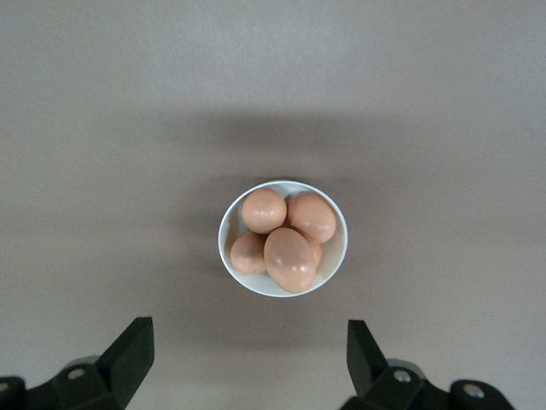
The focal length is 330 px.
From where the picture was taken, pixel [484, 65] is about 12in away.
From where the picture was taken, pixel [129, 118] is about 12in away.
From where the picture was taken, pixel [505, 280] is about 15in away.
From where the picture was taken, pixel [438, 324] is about 16in away.
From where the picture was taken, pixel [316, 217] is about 12in away.
